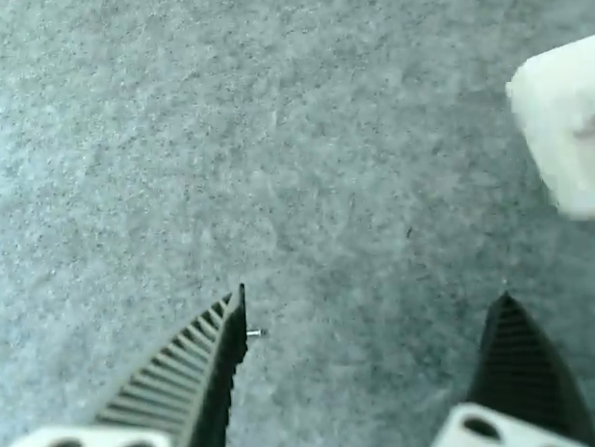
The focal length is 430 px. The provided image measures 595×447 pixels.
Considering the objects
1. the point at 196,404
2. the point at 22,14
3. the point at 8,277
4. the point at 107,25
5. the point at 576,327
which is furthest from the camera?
the point at 22,14

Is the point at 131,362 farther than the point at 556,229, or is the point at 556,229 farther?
the point at 131,362

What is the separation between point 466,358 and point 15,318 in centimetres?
19.4

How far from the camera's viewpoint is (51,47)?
0.824 feet

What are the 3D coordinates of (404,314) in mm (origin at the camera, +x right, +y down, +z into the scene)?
(38, 32, 153)

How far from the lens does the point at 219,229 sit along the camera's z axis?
18.4 cm

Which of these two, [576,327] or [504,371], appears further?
[576,327]

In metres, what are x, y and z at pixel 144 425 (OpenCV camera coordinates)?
(-0.028, 0.036, 0.079)

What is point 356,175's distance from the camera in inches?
6.82

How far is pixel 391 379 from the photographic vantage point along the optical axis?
5.82 inches

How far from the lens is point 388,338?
0.499 ft

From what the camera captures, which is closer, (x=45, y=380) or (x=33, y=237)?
(x=45, y=380)

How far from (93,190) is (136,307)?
0.214ft

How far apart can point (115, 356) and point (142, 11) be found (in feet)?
0.594

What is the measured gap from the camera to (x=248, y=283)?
0.173 meters

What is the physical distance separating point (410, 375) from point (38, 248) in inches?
7.05

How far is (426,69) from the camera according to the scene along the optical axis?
0.179m

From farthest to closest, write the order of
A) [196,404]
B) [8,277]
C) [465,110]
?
1. [8,277]
2. [465,110]
3. [196,404]

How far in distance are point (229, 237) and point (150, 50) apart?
117 millimetres

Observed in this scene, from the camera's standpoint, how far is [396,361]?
149 millimetres

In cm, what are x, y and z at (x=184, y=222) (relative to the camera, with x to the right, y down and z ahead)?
(-5.0, -0.1, 19.0)

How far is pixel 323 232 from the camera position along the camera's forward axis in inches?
6.70

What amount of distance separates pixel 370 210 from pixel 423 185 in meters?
0.022
